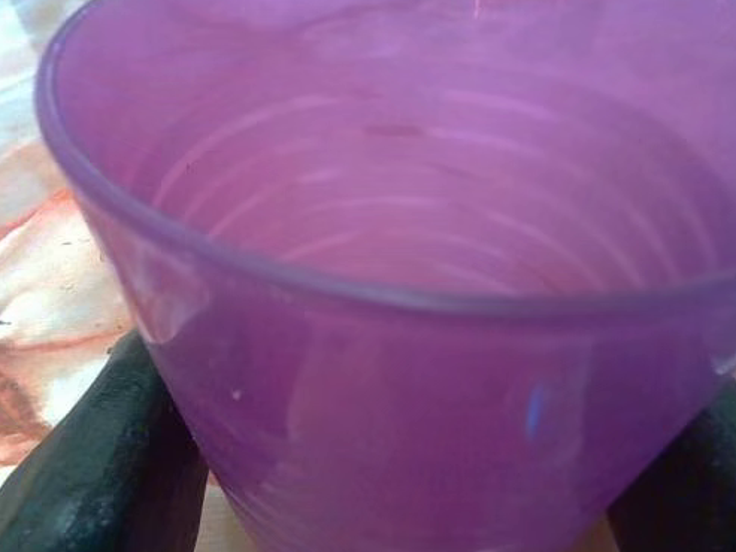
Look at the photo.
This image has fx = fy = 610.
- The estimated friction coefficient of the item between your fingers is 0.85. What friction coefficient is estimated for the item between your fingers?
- 0.85
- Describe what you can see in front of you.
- A translucent purple cup with ridged rings inside fills most of the view. Dark gripper fingers are on either side of it, and behind it is a pale surface with reddish-orange markings.
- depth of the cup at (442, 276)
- 4.1in.
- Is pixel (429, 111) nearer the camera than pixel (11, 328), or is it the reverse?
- Pixel (429, 111).
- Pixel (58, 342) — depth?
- 5.5in.
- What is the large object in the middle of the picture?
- It is a plastic cup.
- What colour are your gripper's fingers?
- They are very dark, close to black.
